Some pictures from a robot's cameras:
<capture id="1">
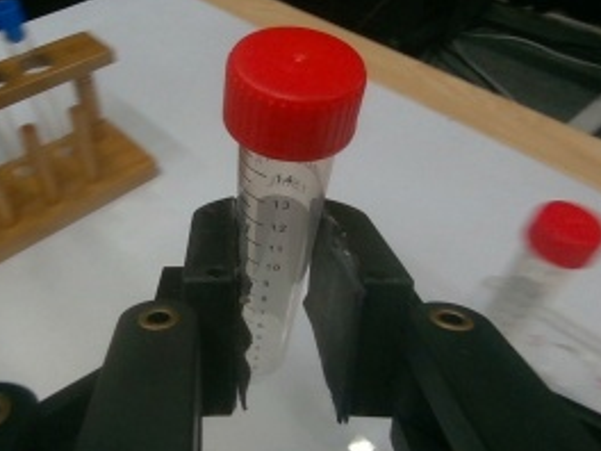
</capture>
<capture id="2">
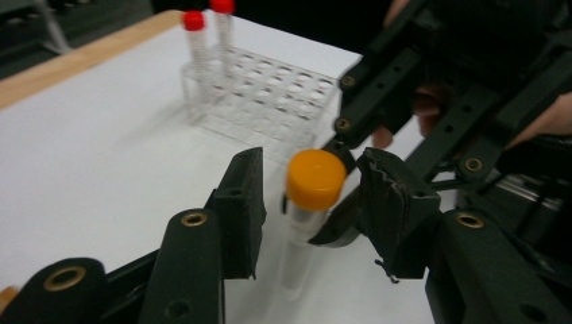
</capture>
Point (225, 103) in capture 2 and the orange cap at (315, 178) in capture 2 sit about 22 centimetres from each other.
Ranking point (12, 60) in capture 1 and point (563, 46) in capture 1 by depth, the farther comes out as point (563, 46) in capture 1.
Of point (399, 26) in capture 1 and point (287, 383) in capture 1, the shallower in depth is point (287, 383) in capture 1.
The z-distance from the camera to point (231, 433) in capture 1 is 23 centimetres.
